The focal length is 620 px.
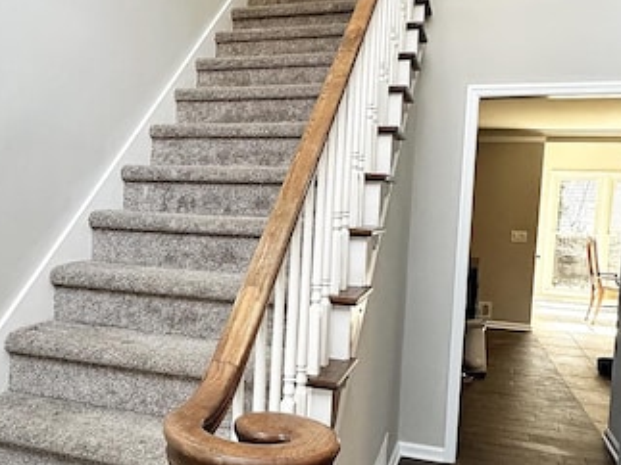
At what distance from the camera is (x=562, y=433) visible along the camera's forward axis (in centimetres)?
433

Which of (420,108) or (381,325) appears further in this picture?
(420,108)

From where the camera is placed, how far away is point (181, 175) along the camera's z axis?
2.64 metres

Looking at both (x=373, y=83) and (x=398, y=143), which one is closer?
(x=373, y=83)

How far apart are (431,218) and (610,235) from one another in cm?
746

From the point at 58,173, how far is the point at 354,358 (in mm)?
1306

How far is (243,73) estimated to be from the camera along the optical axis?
129 inches

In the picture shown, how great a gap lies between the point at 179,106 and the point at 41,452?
74.2 inches

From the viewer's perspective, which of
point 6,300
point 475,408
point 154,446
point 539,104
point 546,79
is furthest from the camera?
point 539,104

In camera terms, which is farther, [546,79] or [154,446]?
[546,79]

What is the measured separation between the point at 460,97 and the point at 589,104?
10.3 feet

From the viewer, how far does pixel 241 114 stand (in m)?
3.02

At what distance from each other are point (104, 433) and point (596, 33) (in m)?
2.98

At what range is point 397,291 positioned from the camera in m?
3.22

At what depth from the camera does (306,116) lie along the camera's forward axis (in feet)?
9.64

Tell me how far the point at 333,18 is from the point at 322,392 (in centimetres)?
257

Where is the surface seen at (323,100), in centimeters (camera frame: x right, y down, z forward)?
(3, -34, 158)

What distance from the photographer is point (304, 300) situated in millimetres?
1553

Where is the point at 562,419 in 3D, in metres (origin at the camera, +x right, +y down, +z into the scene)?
(1.66, 1.24, 4.61)

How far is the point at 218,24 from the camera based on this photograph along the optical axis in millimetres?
3656

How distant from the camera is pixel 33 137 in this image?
2131mm

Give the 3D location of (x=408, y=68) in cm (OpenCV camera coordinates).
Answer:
(43, -74, 282)

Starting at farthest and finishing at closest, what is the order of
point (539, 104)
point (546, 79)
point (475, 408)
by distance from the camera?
point (539, 104) > point (475, 408) > point (546, 79)
